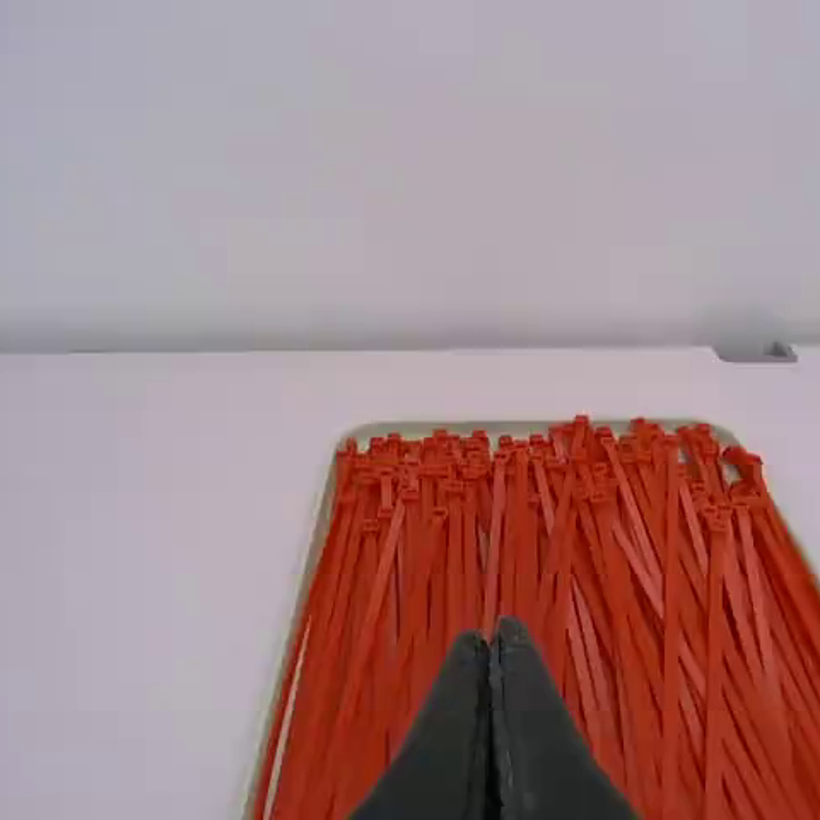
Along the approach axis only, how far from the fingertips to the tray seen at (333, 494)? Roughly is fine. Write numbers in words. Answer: Ten inches.
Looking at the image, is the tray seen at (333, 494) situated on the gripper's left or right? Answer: Left.
